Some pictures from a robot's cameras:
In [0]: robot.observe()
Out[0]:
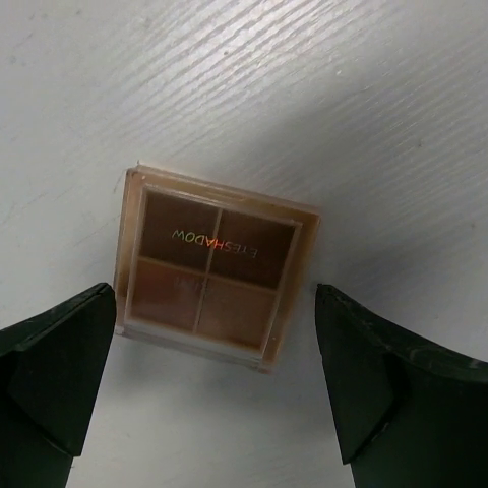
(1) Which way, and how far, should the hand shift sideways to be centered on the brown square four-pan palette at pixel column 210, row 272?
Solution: Left 0.1 cm.
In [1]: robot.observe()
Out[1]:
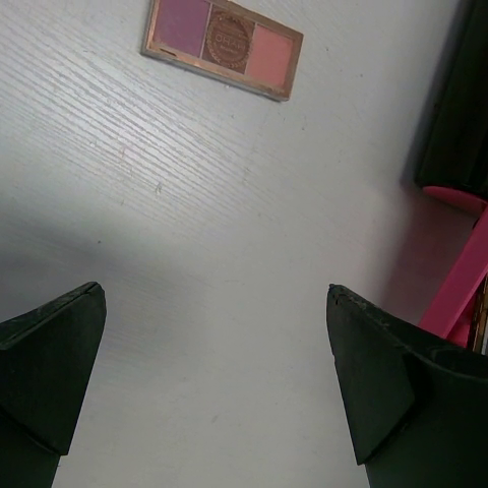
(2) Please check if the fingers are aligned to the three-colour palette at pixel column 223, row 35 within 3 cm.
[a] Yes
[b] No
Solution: [a]
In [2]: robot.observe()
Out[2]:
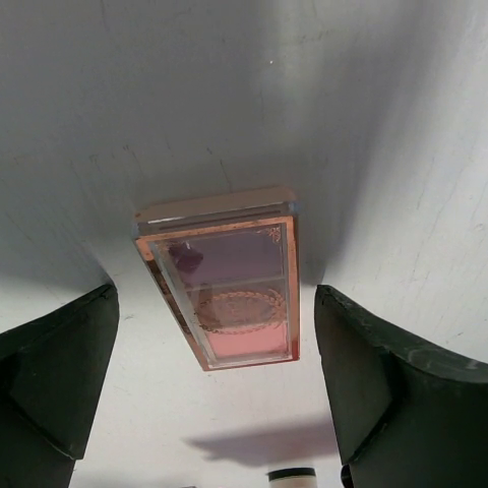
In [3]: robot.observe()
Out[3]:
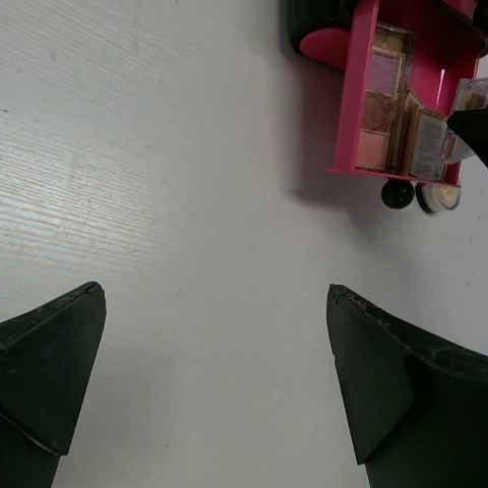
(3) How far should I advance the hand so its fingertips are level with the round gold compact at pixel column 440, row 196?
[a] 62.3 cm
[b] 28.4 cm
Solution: [b]
